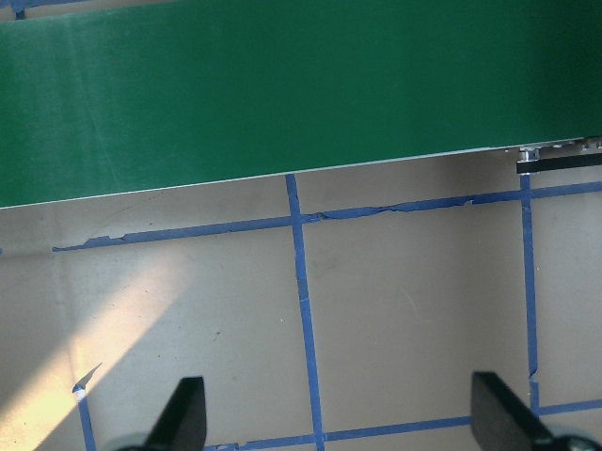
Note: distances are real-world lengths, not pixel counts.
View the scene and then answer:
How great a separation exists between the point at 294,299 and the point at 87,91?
269 millimetres

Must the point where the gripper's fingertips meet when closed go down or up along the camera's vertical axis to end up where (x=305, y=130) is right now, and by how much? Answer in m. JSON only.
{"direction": "up", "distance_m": 0.137}

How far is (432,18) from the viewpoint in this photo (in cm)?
35.6

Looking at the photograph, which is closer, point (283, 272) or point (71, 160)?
point (71, 160)

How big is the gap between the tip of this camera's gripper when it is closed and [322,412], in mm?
340

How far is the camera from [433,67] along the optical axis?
1.178ft

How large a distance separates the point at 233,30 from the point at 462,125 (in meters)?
0.203

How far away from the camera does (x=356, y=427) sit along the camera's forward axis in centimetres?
47.1

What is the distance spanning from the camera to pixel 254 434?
0.470 metres

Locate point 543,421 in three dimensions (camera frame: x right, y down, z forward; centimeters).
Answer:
(26.2, 21.4, 47.5)

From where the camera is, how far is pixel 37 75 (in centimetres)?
35.7

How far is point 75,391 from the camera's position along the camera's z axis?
46.0cm

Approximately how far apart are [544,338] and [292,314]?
269mm

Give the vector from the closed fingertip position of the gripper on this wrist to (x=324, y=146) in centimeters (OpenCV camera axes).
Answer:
(0.6, -12.4, 20.2)

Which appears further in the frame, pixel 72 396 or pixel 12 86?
pixel 72 396

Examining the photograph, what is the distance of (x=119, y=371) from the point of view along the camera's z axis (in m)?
0.459

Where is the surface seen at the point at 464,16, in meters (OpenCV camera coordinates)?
(0.132, -0.171, 0.356)

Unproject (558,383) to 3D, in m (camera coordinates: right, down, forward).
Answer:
(0.276, 0.171, 0.470)

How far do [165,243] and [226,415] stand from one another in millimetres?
195

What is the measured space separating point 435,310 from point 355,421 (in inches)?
5.83

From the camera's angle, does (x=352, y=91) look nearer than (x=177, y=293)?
Yes

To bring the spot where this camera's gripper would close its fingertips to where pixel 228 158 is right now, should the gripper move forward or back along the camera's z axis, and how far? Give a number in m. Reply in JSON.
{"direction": "forward", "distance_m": 0.203}

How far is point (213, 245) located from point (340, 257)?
5.13 inches

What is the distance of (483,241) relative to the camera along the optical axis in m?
0.450

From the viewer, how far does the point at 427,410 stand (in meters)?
0.470
